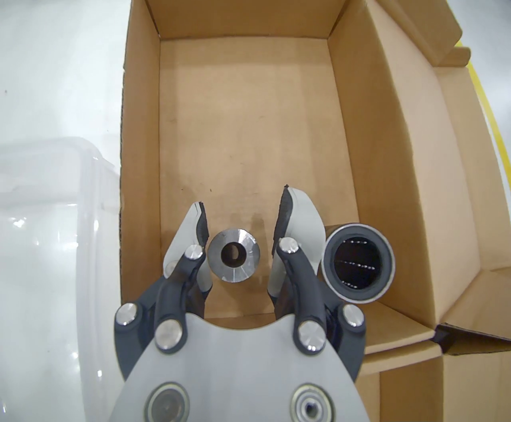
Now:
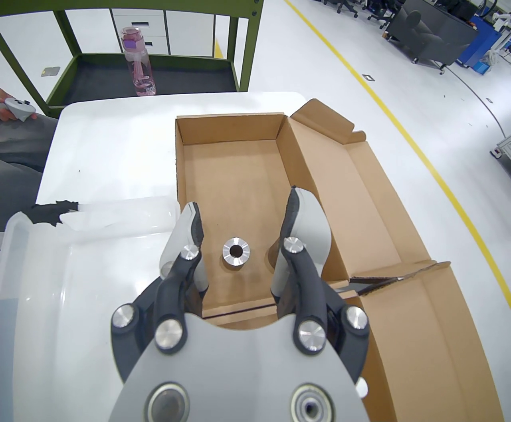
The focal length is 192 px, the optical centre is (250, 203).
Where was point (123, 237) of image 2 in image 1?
[61, 201]
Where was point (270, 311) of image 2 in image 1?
hidden
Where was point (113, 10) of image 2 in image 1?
out of view
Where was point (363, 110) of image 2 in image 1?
hidden
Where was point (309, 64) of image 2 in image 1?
out of view
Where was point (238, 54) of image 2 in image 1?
out of view
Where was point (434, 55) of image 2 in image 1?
out of view
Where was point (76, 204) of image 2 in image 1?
out of view
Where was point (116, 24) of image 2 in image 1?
out of view
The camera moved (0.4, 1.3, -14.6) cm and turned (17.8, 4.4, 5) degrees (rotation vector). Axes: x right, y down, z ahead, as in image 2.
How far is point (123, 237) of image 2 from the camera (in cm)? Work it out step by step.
Same point in image 1: (61, 201)
Lens distortion: too large to triangulate
Estimated depth ≈ 30.2 cm
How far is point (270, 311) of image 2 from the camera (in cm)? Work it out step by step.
Same point in image 1: hidden, so can't triangulate
Estimated depth ≈ 22.1 cm
